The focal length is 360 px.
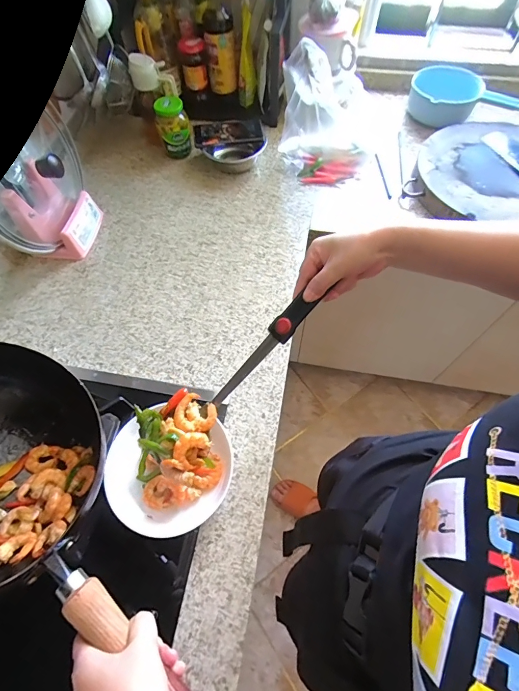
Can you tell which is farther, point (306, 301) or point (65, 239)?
point (65, 239)

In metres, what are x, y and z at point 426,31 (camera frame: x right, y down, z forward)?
(0.431, -0.807, 0.917)

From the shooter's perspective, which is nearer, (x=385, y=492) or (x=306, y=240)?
(x=385, y=492)

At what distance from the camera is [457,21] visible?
821 mm

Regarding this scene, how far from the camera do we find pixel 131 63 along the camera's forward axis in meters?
0.776

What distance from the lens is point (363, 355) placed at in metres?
1.354

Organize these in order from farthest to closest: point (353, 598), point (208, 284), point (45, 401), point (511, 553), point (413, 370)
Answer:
1. point (413, 370)
2. point (208, 284)
3. point (45, 401)
4. point (353, 598)
5. point (511, 553)

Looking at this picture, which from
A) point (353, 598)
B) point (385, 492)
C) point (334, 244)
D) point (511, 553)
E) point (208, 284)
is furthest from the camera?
point (208, 284)

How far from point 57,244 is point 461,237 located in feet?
2.303

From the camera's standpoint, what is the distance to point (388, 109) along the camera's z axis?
93.3cm

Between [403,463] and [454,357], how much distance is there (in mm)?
1002

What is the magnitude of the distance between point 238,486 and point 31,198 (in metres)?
0.681

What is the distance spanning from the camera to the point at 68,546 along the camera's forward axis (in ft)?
1.217

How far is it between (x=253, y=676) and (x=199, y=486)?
933 millimetres

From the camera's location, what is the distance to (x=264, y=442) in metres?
0.563

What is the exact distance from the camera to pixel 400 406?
4.682 ft

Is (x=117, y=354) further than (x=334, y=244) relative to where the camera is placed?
Yes

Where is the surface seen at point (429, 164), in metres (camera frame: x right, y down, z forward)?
(0.375, -0.400, 0.796)

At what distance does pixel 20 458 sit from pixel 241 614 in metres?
0.350

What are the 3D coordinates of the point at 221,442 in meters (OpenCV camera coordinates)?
(-0.055, 0.139, 0.519)

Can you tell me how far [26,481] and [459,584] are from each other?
48.9cm

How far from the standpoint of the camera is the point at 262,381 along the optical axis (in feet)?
1.990

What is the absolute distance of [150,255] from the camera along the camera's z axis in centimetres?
73.9
